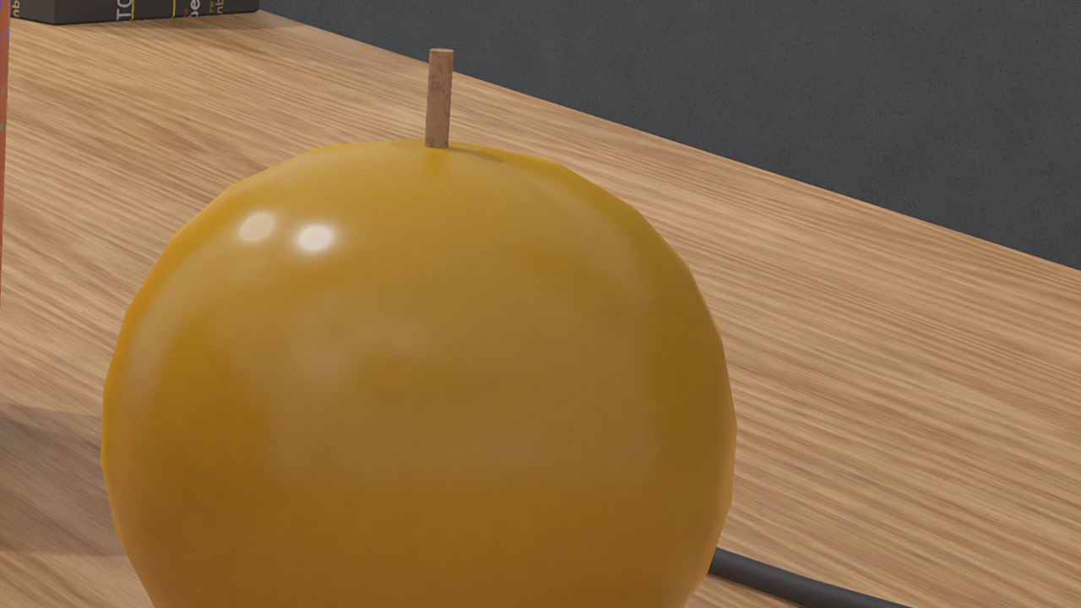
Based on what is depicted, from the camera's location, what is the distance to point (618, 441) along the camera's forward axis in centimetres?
38.3

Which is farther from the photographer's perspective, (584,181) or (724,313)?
(724,313)

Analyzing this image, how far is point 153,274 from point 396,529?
0.044 m

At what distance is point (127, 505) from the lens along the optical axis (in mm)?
396

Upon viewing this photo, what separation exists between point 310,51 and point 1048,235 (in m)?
2.892

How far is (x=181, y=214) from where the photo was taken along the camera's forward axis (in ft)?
2.317

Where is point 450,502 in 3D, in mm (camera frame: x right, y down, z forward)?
(-9, 19, 377)

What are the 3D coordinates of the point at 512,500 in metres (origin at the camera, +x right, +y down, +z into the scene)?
(-0.003, 0.019, 0.378)

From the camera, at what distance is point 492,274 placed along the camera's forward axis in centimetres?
38.2

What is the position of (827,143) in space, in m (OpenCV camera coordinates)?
(0.293, -0.164, 3.943)

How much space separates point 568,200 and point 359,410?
3.5cm

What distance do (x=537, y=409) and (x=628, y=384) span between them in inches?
0.44

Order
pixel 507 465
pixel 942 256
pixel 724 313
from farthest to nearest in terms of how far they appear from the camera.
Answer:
pixel 942 256 > pixel 724 313 > pixel 507 465

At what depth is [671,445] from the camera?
388 mm

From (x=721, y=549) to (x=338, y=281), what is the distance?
0.112 m

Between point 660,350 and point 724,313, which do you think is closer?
point 660,350

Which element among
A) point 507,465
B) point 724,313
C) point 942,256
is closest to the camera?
point 507,465

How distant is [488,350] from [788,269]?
0.314 meters

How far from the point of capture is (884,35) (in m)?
3.880

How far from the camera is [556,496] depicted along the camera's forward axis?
38.0 cm

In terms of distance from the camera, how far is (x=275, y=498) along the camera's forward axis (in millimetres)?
379

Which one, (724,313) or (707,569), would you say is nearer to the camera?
(707,569)

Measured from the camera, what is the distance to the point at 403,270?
382 mm
